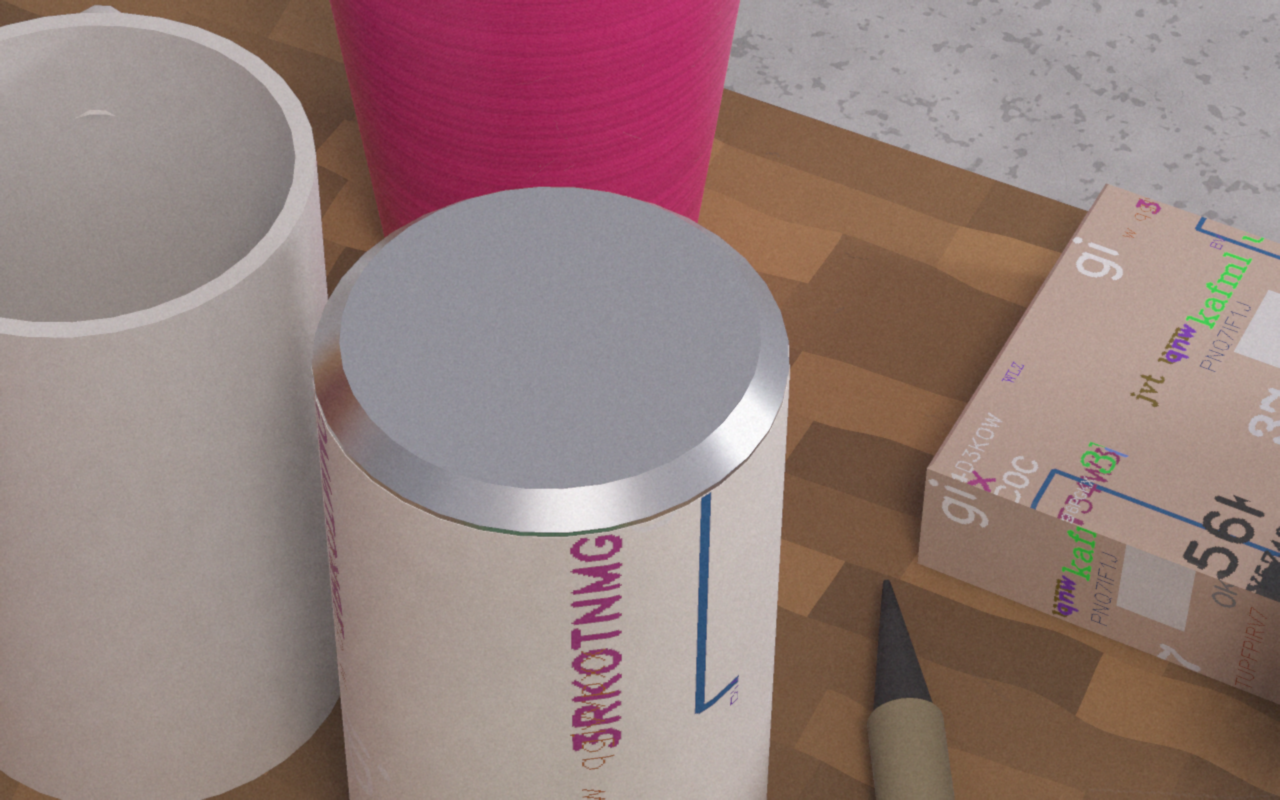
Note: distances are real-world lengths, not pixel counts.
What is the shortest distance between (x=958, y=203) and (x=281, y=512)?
185mm

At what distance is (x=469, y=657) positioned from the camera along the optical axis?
1.599 ft

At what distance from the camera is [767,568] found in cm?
50.3

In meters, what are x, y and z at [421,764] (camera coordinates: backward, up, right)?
(-0.512, -0.053, -0.032)

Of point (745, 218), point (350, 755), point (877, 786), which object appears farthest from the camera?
point (745, 218)

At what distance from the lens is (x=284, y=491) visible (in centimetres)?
54.4

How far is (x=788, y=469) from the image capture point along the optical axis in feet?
2.074

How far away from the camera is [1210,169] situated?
71.65 inches

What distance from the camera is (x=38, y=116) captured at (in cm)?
55.5

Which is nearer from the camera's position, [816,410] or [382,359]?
[382,359]

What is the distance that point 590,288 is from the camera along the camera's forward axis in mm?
491

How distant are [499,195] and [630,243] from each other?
0.069ft

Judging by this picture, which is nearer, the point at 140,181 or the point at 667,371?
the point at 667,371

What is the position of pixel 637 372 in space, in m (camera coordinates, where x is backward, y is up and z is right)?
(-0.480, 0.004, 0.000)

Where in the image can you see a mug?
(157,413)

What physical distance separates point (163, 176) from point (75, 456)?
67 millimetres

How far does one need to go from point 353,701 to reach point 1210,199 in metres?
1.334

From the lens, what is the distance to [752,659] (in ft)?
1.680
